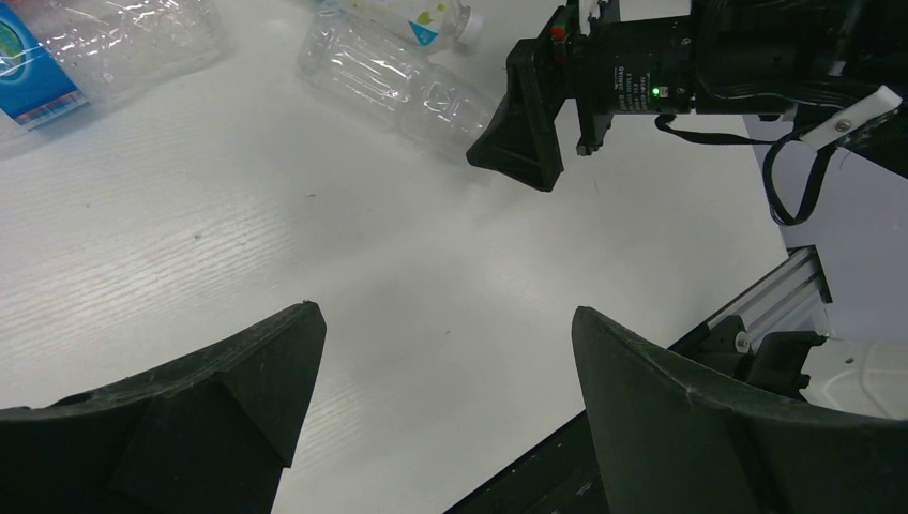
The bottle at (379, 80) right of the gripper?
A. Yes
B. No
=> B
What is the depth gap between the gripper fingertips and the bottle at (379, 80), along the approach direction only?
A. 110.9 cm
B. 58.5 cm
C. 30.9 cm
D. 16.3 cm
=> C
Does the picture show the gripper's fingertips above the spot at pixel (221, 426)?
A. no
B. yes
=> B
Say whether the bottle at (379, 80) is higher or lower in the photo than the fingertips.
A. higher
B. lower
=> A
